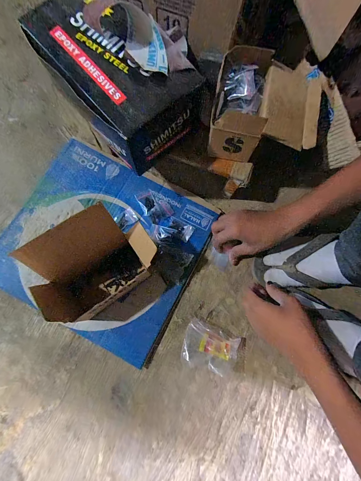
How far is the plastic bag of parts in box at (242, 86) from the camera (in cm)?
34.6
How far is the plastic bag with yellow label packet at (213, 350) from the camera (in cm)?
39.6
